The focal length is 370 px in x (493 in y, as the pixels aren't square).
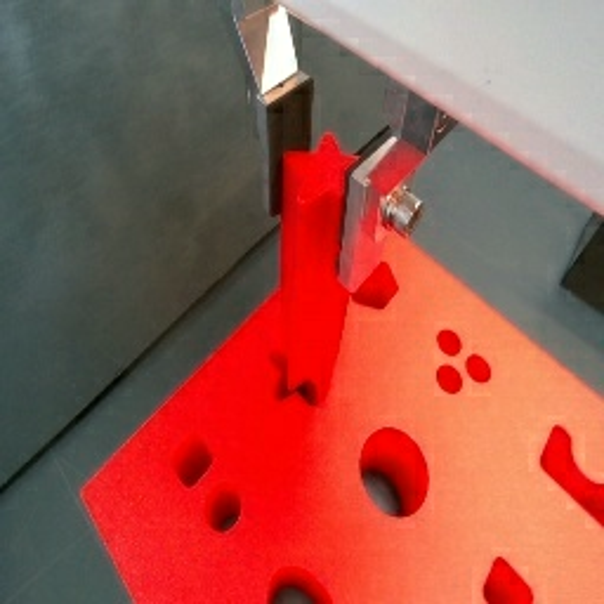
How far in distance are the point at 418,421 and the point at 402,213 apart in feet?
0.41

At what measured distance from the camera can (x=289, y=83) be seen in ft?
0.42

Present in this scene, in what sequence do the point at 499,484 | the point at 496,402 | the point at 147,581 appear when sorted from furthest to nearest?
the point at 496,402, the point at 499,484, the point at 147,581

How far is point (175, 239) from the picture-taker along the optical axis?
0.28 metres

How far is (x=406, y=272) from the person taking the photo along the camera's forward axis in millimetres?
254

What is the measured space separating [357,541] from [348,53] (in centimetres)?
34.3

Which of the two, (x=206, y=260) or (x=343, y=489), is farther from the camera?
(x=206, y=260)

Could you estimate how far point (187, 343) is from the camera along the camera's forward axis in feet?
0.92

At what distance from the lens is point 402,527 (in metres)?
0.18

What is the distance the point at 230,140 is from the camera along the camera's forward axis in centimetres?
30.6

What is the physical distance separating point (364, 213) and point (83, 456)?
0.23 metres

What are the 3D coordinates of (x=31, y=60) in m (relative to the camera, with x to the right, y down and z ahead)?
(-0.164, -0.115, 0.229)

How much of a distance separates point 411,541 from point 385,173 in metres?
0.14

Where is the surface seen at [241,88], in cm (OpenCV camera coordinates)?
(-4.5, -13.7, 31.0)

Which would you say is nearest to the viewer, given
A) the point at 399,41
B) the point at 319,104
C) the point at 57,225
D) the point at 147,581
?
the point at 399,41

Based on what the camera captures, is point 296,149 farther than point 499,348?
No

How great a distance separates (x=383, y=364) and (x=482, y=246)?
182 mm

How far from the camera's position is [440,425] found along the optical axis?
203 millimetres

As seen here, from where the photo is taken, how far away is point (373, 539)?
0.18 meters

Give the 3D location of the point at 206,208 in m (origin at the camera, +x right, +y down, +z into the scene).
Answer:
(-0.071, -0.058, 0.296)

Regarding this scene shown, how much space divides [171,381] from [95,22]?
192 millimetres

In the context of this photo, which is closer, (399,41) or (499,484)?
(399,41)

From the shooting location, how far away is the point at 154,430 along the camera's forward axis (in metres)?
0.20
